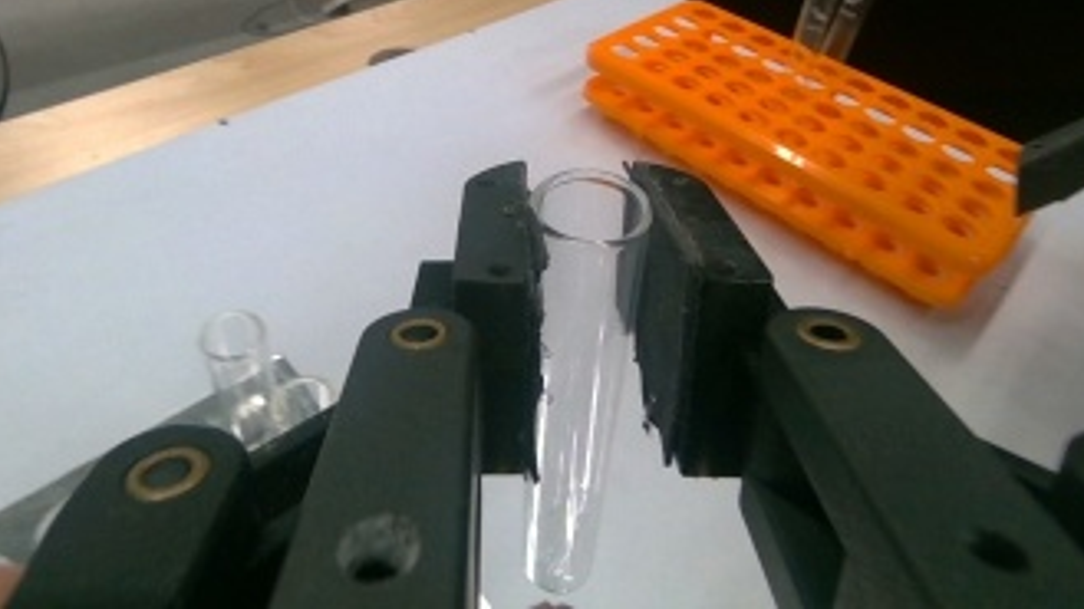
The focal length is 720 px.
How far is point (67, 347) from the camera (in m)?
0.29
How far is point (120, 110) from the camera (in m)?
0.44
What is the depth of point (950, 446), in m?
0.06
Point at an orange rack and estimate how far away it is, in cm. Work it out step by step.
Pixel: (884, 172)
Edge pixels: (602, 40), (1009, 243)
Span in pixels = √((1009 − 602)² + (243 − 40)²) = 455 px
Real span ≈ 23.6 cm
Depth = focal length × real span / span in pixels = 720 × 23.6 / 455 = 37.3 cm
